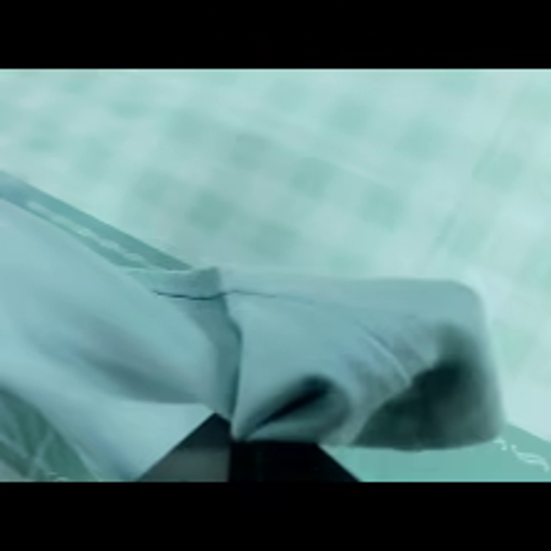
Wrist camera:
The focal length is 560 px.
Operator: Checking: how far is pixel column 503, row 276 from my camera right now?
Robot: Around 51.8 cm.
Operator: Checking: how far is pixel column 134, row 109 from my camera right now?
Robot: Around 65.4 cm.
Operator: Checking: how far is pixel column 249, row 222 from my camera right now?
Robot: Around 58.8 cm.
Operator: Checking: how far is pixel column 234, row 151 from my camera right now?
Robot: Around 61.3 cm.
